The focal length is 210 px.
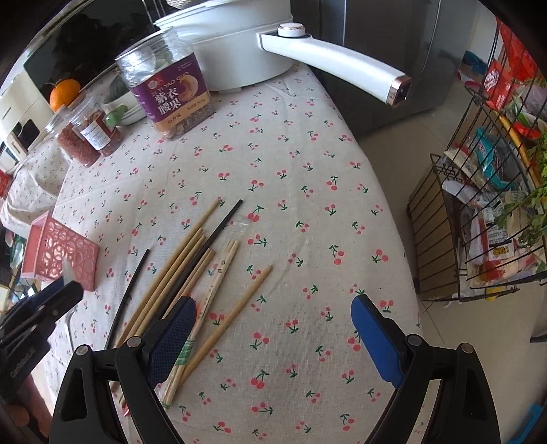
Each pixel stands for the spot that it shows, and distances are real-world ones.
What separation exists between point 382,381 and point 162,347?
17.1cm

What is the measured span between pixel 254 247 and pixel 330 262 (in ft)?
0.231

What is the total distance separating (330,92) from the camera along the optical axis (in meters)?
0.392

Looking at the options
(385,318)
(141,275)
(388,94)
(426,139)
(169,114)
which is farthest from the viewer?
(426,139)

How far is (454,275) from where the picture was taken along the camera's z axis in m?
0.257

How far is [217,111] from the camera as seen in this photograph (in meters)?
0.275

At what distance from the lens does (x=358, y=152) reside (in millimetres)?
223

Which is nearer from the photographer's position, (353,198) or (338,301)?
(338,301)

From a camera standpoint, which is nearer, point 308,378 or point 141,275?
point 308,378

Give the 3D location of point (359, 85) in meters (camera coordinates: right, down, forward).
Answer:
(0.086, -0.159, 0.160)

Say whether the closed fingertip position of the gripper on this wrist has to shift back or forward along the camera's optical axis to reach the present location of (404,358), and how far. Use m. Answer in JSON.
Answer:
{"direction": "back", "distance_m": 0.070}

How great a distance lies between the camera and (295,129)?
0.242m

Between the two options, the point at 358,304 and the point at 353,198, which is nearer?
the point at 358,304

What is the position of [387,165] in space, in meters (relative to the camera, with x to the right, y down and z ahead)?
(0.353, -0.235, 0.565)

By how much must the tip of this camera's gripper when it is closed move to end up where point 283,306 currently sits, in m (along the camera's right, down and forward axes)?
(0.006, 0.019, 0.042)

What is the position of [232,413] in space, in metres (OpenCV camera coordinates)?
(-0.037, 0.153, 0.137)

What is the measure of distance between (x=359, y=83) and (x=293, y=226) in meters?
0.166

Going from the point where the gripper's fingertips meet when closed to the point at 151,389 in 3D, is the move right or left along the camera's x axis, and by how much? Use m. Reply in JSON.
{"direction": "left", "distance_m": 0.041}

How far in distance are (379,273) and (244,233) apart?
131mm

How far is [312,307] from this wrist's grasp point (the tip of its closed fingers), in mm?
53

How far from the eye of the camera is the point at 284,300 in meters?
0.174

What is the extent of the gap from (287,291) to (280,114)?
9.15 inches

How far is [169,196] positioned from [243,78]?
21.9 centimetres

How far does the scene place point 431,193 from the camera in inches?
13.66

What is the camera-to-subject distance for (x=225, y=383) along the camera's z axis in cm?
15.0

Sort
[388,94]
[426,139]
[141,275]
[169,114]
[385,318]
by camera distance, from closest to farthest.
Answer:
[385,318], [388,94], [141,275], [169,114], [426,139]

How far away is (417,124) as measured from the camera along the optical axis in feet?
2.066
